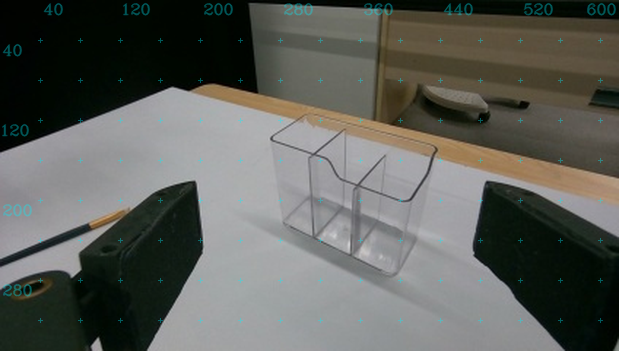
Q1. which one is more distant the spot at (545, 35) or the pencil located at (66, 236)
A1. The spot at (545, 35) is further.

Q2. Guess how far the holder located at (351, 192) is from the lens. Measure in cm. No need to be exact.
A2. Roughly 24 centimeters.

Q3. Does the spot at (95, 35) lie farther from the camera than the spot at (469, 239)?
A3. Yes.

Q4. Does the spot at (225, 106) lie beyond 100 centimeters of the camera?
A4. No.

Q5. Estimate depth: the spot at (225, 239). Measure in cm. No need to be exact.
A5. The camera is 32 centimeters from the spot at (225, 239).

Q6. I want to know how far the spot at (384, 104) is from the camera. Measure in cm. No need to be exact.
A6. That's 161 centimeters.

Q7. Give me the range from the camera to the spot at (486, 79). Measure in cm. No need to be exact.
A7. 128 centimeters from the camera.

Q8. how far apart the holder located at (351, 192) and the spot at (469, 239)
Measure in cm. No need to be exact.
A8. Roughly 14 centimeters in a straight line.

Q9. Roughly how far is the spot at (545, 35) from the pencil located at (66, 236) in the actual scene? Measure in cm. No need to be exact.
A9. Looks like 144 centimeters.

